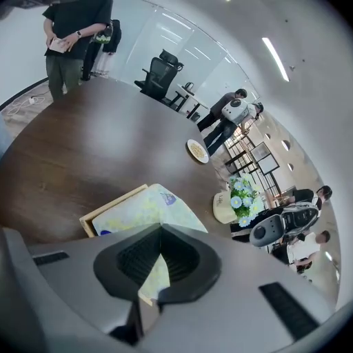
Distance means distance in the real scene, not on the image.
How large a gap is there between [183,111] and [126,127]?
11.182ft

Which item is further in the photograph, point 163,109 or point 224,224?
point 163,109

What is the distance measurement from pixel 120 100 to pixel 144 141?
28.3 centimetres

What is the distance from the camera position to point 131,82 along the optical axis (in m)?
2.258

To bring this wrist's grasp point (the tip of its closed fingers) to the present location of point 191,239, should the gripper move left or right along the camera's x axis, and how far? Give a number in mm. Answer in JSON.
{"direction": "right", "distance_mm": 33}

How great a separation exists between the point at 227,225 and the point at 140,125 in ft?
1.867

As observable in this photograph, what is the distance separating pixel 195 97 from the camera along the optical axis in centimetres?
218.0

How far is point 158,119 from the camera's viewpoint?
490mm

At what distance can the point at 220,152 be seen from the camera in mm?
3368

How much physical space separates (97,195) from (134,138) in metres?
0.232

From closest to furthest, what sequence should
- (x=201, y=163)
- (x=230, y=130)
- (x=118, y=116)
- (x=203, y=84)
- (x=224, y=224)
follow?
(x=118, y=116) < (x=224, y=224) < (x=201, y=163) < (x=230, y=130) < (x=203, y=84)

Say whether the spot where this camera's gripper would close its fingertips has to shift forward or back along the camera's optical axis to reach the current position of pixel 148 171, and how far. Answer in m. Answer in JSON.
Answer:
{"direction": "forward", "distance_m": 0.203}

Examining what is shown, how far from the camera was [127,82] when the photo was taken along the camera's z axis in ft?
7.286

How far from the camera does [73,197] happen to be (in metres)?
0.154

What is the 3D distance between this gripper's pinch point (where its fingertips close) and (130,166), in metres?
0.220

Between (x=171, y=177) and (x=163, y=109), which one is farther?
(x=163, y=109)

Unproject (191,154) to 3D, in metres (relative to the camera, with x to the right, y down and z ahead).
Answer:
(0.078, -0.108, 0.514)

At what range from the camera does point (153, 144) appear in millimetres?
378

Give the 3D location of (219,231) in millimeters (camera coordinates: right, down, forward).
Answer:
(175, 220, 381)

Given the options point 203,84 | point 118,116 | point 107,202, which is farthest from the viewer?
point 203,84

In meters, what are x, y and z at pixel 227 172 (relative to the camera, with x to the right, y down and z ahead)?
(1.469, -0.124, 2.918)

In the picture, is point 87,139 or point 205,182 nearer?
point 87,139

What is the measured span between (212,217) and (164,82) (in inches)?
76.73

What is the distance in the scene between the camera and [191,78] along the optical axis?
7.785ft

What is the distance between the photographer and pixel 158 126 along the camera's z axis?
0.458 meters

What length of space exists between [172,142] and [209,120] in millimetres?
2225

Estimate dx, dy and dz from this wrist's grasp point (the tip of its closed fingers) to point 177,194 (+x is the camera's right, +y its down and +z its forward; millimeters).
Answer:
(24, 7, 233)
